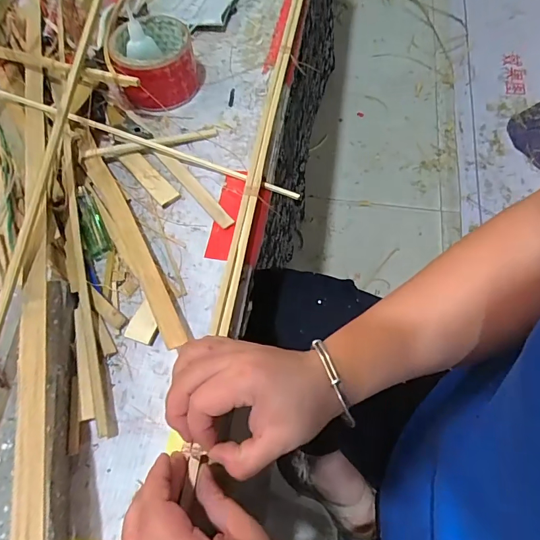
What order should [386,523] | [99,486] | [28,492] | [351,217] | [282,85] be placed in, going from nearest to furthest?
[28,492], [99,486], [386,523], [282,85], [351,217]

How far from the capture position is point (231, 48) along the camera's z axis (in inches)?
21.82

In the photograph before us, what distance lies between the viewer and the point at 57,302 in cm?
36.0

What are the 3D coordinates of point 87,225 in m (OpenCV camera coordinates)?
(-0.178, -0.043, 0.414)

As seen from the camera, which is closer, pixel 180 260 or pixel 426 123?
pixel 180 260

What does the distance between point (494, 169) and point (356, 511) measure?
1.106 metres

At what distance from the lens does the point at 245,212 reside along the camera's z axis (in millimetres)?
413

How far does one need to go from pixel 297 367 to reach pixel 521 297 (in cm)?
16.3

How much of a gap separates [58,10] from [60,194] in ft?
0.965

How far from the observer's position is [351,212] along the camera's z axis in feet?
4.199

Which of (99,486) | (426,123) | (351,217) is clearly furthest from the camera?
(426,123)

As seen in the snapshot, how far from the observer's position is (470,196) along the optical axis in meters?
1.296

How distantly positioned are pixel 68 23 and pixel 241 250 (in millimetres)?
390

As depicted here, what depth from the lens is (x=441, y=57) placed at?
1.536 m

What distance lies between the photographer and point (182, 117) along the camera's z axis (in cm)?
49.8

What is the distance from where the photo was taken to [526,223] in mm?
309

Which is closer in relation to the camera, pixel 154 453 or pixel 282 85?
pixel 154 453

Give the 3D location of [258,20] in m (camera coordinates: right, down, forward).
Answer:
(-0.015, -0.339, 0.580)

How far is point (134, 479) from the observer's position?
0.315 m

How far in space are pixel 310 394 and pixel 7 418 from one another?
0.224m

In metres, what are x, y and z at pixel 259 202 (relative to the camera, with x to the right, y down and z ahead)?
(-0.011, -0.067, 0.424)

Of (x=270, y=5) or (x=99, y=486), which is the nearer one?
(x=99, y=486)

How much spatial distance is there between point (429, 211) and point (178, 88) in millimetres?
992
